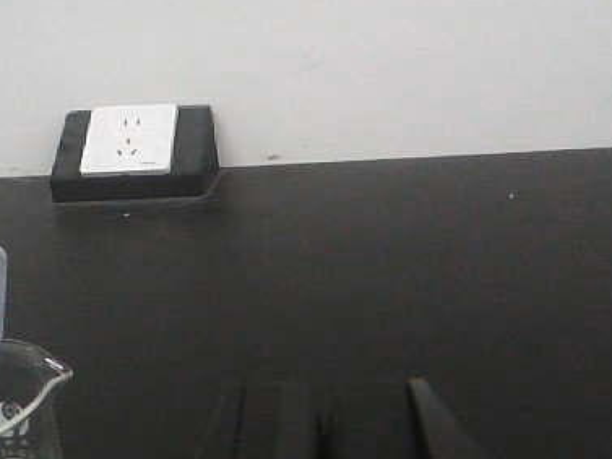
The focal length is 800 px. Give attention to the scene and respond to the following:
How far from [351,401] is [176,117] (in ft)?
2.376

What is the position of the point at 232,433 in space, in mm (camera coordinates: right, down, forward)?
(-9, 26, 101)

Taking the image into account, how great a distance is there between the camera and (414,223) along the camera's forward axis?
26.07 inches

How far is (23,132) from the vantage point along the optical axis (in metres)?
0.845

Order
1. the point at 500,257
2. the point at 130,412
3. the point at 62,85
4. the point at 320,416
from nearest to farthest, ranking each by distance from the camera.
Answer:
the point at 320,416 → the point at 130,412 → the point at 500,257 → the point at 62,85

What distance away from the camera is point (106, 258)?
25.18 inches

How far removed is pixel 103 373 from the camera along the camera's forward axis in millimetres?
477

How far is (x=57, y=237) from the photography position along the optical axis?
691 millimetres

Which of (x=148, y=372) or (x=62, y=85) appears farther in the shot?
(x=62, y=85)

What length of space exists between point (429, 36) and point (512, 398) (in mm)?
458

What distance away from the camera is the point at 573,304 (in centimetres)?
51.4

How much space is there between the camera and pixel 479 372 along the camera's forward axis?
1.466 feet

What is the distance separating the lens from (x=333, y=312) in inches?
20.76

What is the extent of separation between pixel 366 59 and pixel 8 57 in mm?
359

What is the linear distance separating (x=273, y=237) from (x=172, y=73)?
0.252 m

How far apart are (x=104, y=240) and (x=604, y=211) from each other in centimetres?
41.5

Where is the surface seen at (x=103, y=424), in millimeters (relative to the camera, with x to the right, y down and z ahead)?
(-108, 104, 429)

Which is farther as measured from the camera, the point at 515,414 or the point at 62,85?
the point at 62,85

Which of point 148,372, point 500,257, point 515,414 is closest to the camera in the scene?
point 515,414

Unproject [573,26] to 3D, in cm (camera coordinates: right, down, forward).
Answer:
(25.9, -19.7, 77.2)

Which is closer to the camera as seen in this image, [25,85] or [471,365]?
[471,365]

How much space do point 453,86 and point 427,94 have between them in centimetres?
2.7

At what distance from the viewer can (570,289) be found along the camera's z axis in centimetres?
53.0
